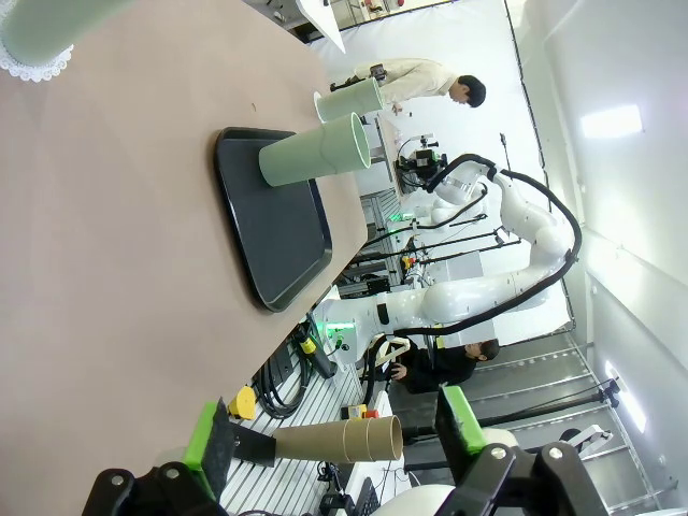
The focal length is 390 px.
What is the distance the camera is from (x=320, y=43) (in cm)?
236.6

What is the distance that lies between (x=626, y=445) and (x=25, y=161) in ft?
14.36

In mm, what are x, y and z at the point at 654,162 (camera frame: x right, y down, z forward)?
(2370, -773, 2164)

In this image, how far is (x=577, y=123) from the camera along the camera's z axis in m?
3.08

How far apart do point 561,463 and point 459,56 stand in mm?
3193

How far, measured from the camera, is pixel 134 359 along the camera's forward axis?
28.3 centimetres

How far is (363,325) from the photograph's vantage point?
1004mm

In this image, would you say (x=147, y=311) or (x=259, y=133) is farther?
(x=259, y=133)

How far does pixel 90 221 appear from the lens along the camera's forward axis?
0.867 feet

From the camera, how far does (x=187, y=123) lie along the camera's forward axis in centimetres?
41.5

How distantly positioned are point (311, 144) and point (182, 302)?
29.2 cm

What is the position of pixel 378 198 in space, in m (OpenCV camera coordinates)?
(0.238, -0.390, 2.219)

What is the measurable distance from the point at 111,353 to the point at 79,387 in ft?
0.14

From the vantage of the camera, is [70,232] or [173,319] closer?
[70,232]

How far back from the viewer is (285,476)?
27.81 inches

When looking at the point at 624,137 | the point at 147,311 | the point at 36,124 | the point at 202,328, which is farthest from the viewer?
the point at 624,137

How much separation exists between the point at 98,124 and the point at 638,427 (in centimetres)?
428.8

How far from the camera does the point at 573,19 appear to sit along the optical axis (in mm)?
2538

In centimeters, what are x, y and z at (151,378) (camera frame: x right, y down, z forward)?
(-15.8, 9.5, 29.6)

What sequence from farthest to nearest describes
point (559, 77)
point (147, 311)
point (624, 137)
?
point (559, 77) > point (624, 137) > point (147, 311)

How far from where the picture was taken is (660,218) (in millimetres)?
2241

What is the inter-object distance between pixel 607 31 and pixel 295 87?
299.6 cm

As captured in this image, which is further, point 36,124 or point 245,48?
point 245,48
